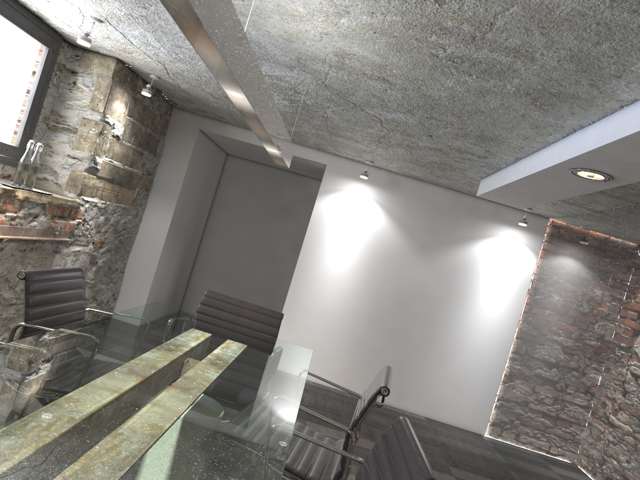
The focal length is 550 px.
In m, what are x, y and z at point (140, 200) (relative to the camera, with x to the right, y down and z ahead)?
(-1.69, -0.37, 5.20)

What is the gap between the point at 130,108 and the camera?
444 centimetres

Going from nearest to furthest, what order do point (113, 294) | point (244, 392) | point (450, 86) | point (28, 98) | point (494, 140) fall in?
point (244, 392)
point (450, 86)
point (494, 140)
point (28, 98)
point (113, 294)

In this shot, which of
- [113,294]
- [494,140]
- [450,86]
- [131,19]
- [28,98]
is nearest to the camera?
[450,86]

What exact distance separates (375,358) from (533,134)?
9.78 feet

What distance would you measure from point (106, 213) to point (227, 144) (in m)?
1.77

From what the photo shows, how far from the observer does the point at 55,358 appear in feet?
5.50

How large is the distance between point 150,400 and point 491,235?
4.30 m

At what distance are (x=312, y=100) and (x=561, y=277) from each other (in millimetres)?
2585

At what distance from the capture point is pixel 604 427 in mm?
3319

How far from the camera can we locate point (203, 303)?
10.4ft

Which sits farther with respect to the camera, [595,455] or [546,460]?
[546,460]

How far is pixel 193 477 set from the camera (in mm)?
1195

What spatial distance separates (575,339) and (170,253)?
3826 millimetres

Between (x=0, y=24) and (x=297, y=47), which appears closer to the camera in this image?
(x=297, y=47)

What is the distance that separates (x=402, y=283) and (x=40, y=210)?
3.17 meters

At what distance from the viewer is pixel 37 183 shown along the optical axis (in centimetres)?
405

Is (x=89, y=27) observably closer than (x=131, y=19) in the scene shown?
No

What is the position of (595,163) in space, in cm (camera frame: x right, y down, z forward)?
(129, -36, 260)

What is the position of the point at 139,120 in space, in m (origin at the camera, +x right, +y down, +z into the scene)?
(-1.52, -1.01, 4.67)

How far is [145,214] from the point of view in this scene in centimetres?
539

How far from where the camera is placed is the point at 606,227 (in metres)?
4.06

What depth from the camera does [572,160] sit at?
2.67 metres
